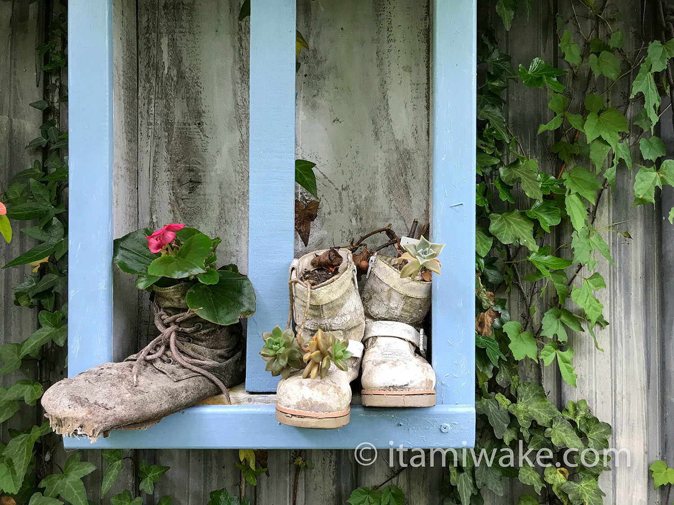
> The green leaf seen at (223, 299) and the boot sole seen at (312, 419): which one is nearer to the camera?
The boot sole.
> What's the green leaf seen at (223, 299)'s width, in cm?
6.8 centimeters.
> How far is the green leaf seen at (223, 299) from the white boot with buckle strap seen at (396, 367), in cm?
22.8 centimeters.
> Width of the white boot with buckle strap seen at (396, 367) please. (in cm)
10.2 centimeters.
